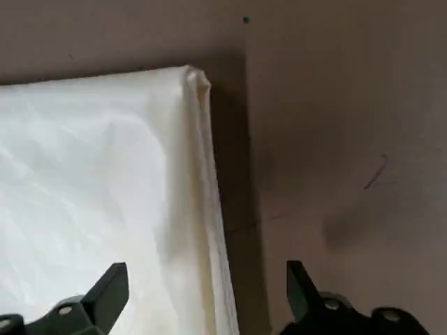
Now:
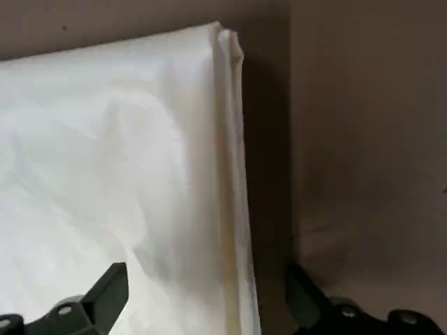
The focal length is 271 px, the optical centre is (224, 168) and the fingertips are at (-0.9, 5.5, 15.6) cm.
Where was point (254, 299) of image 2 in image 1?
[226, 272]
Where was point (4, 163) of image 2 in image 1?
[23, 165]
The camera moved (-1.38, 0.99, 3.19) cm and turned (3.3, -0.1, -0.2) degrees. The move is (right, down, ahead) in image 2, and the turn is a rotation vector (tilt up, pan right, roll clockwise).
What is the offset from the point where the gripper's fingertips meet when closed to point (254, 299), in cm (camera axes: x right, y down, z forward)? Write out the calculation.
In image 1: (226, 272)
Lens distortion: small
Without the rotation = (226, 272) rotated by (-3.3, 0.1, 0.2) degrees = (226, 290)
Disparity in x = 226 - 254 = -28 px
Pixels from centre = 226 - 224 = 2 px
Depth = (focal length * move right - pixels from centre * move ahead) / disparity = (271 * (-1.38) - 2 * 3.19) / (-28) = (-373.98 - 6.38) / (-28) = -380.36 / (-28) = 13.6 cm
Right of the camera = (x - centre x) * depth / focal length = (254 - 224) * 13.6 / 271 = 1.5 cm
Down from the camera = (y - centre y) * depth / focal length = (299 - 168) * 13.6 / 271 = 6.6 cm
Offset = (right, down, depth) - fingertips = (1.5, 6.6, 13.6) - (-0.9, 5.5, 15.6) = (2.4, 1.1, -2.0) cm
Is that point where the fingertips would close? maybe
